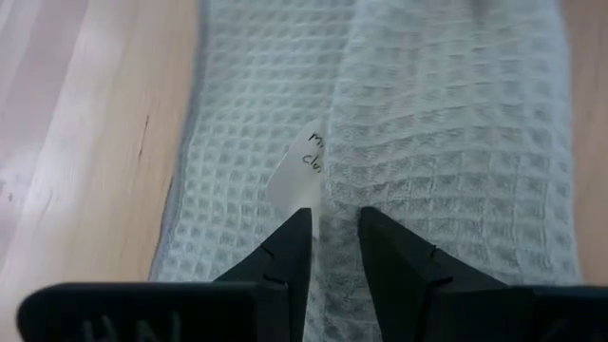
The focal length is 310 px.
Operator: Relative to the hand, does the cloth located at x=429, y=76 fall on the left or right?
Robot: I'd say right.
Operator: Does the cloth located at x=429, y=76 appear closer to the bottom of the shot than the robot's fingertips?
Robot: No.
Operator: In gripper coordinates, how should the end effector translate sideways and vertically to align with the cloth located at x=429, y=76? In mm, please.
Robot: Move 37 mm to the right and 50 mm up.
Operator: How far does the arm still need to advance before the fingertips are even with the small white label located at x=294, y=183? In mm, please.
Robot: Roughly 25 mm.
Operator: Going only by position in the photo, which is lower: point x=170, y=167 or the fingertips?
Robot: The fingertips are lower in the photo.
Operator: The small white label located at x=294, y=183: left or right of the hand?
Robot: Going by the photo, left.
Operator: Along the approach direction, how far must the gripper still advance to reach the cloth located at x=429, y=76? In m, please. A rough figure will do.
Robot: About 0.03 m.
